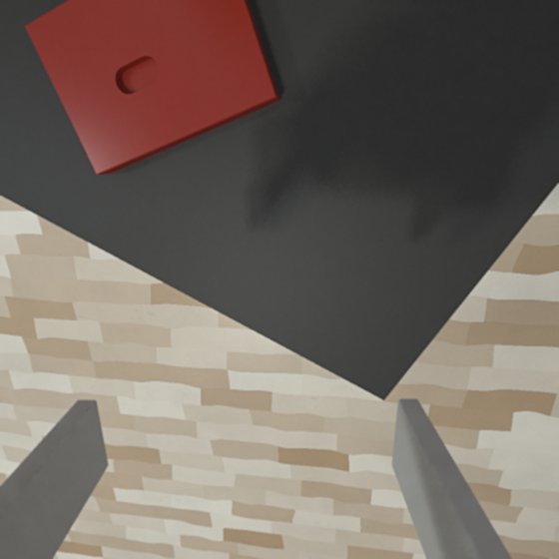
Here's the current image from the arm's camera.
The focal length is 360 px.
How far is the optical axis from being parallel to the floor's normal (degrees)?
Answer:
21
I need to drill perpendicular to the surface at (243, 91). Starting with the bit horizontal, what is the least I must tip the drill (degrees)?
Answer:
90
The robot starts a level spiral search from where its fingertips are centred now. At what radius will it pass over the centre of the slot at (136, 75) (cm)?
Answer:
12.8
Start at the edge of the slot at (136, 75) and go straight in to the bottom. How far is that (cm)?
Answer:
0.5
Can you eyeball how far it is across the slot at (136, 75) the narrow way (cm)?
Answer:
1.2
